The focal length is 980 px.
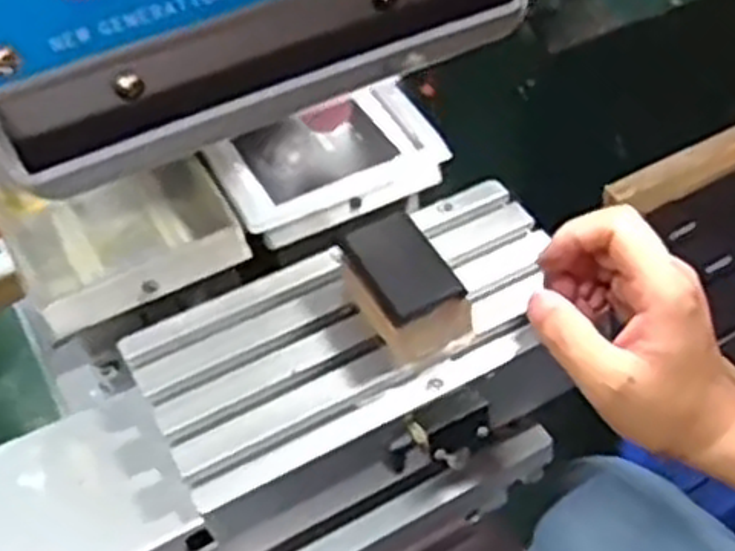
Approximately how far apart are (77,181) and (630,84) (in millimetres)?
985

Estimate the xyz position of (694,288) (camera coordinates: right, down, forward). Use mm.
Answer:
(160, 6, 464)

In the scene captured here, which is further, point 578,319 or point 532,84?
point 532,84

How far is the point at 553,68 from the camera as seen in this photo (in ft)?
3.744

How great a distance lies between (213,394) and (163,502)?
0.200 ft

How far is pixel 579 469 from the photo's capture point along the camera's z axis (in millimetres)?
688

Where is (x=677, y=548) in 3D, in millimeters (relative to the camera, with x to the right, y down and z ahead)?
(198, 176, 598)

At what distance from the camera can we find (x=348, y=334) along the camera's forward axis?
0.552 m

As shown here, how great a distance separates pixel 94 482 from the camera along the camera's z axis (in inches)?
20.97

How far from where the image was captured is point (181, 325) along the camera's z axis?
57.9 centimetres

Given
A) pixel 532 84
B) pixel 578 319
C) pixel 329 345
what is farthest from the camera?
pixel 532 84

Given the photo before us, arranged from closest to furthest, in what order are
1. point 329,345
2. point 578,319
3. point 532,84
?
point 578,319 < point 329,345 < point 532,84

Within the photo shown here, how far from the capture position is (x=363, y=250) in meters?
0.531

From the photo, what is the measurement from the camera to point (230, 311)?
1.913 ft

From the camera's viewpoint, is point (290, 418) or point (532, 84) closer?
point (290, 418)

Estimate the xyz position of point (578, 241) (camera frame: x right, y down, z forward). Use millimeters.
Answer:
(104, -17, 477)

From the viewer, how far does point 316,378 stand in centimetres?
52.8

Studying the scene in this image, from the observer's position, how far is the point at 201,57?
0.348 m

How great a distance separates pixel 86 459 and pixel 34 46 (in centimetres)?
30.8

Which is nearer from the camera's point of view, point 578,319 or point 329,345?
point 578,319

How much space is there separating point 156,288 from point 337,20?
25.9 centimetres

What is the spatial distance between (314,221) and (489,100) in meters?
0.611

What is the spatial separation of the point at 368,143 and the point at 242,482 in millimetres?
226
